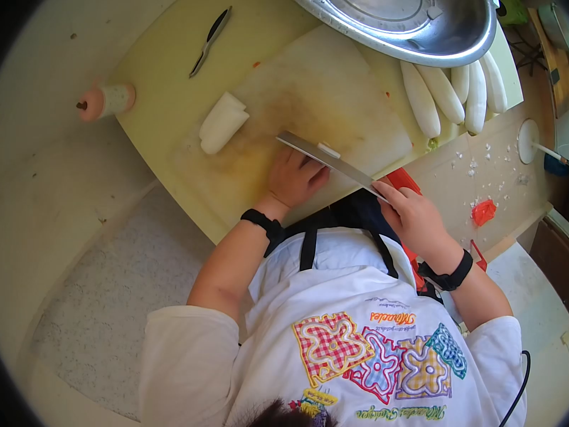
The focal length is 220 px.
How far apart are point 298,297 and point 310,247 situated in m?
0.124

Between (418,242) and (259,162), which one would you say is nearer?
(418,242)

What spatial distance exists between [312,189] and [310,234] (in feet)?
0.287

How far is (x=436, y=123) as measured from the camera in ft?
1.054

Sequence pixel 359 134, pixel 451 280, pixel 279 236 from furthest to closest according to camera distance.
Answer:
pixel 279 236 > pixel 359 134 > pixel 451 280

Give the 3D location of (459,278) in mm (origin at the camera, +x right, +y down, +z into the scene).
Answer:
(261, 98, 239)

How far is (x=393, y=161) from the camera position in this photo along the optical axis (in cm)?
40.6

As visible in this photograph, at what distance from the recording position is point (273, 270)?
0.418 metres

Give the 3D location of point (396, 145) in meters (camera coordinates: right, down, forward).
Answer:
(0.225, -0.138, 0.384)

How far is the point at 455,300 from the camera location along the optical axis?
0.246m

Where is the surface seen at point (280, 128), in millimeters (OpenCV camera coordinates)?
(-9, -157, 384)

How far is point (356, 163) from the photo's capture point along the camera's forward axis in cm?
41.4

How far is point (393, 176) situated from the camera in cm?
85.6

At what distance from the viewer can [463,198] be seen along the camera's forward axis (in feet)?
4.152

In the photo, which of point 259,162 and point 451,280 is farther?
point 259,162

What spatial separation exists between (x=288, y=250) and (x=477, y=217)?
1.838 meters

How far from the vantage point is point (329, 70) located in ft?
1.042

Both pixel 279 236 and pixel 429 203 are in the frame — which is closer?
pixel 429 203

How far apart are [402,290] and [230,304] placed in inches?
9.79

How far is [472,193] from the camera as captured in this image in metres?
1.239

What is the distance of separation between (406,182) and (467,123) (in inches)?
21.83

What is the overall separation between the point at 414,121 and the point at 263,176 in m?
0.330

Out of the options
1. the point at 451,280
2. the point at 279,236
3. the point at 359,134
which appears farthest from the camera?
the point at 279,236
